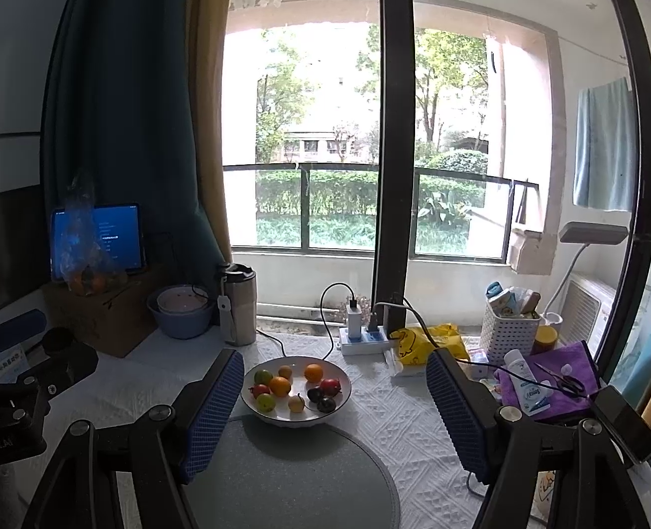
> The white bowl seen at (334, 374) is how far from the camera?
50.7 cm
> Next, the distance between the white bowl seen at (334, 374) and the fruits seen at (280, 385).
9.9 cm
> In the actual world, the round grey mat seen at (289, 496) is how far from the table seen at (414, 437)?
19.8 cm
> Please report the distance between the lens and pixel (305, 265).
214.8 cm
